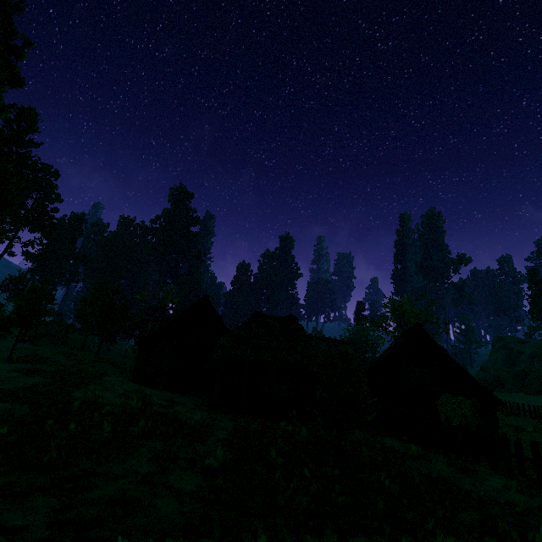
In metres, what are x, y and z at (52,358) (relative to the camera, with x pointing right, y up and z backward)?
(-20.94, -8.38, -25.92)

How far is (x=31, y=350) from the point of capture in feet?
93.2

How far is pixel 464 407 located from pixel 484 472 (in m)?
9.31

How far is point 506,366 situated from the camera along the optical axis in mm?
58656

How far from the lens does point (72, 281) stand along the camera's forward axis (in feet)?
234

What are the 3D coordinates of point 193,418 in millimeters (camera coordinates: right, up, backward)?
(-3431, -6544, -12000)

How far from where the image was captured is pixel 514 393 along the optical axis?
4781cm

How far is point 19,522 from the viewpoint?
432 centimetres

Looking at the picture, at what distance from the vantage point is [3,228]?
142 feet

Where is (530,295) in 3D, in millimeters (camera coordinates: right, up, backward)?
(60911, -5863, -63594)

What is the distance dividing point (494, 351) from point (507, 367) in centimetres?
711

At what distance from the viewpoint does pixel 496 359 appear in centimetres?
6059

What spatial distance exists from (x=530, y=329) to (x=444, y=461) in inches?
3391

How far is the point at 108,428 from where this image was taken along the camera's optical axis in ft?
26.3

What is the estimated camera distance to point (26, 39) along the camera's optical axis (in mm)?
26031

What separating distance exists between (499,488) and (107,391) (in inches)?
637
